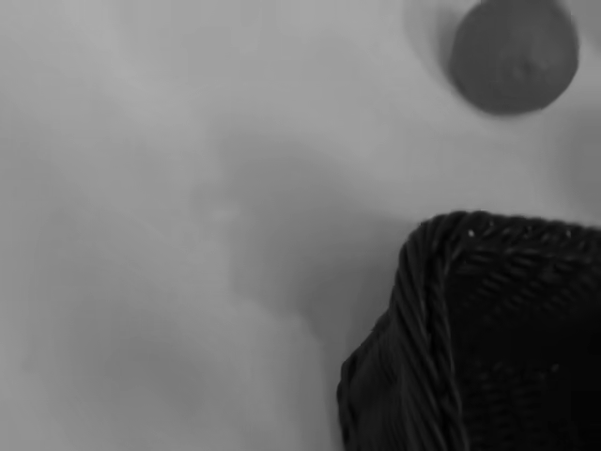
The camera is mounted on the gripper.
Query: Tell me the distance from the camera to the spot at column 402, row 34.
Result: ~39.6 centimeters.
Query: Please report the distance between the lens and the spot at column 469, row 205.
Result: ~35.1 centimeters.
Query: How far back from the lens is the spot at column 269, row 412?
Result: ~26.0 centimeters.
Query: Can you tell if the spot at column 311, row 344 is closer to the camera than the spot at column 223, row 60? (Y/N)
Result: Y.
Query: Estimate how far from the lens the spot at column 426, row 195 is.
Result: ~34.4 centimeters.
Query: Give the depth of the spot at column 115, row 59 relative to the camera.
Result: ~31.4 centimeters.
